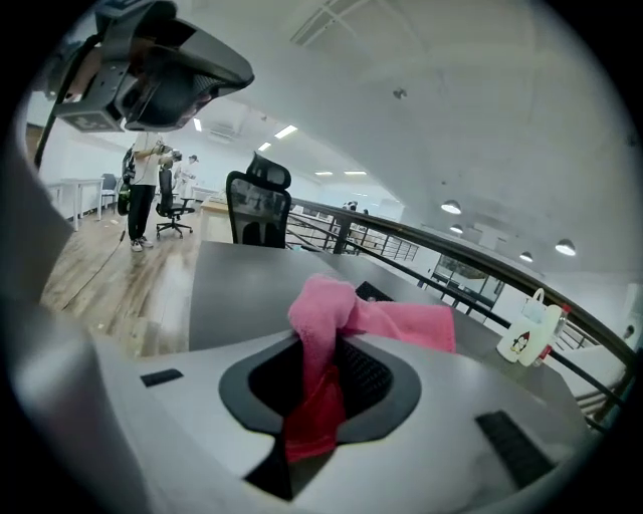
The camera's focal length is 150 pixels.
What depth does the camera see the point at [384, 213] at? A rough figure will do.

about 543cm

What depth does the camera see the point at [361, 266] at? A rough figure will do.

about 70cm

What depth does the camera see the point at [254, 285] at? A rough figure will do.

about 28cm

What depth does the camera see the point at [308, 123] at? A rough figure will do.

about 202cm

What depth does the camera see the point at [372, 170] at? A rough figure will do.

about 313cm

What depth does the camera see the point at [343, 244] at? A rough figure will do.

about 118cm

